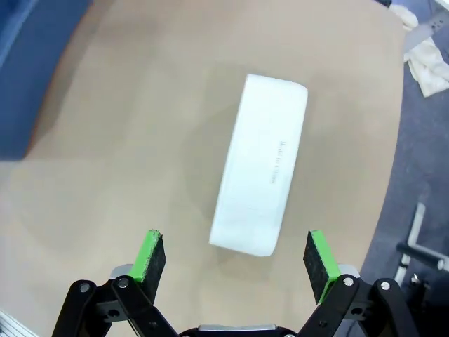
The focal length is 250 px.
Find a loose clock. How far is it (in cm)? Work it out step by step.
Position in the image: (260, 164)
Opposite edges: (240, 251), (279, 79)
Size in pixels = sqrt((279 - 240)^2 + (251 - 79)^2) = 176 px
True size: about 13.2 cm
Depth = focal length * true size / size in pixels = 250 * 13.2 / 176 = 18.8 cm
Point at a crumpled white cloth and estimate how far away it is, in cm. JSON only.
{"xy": [428, 48], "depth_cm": 99.8}
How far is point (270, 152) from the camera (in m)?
0.176
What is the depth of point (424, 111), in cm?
103.8
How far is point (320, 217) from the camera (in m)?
0.250
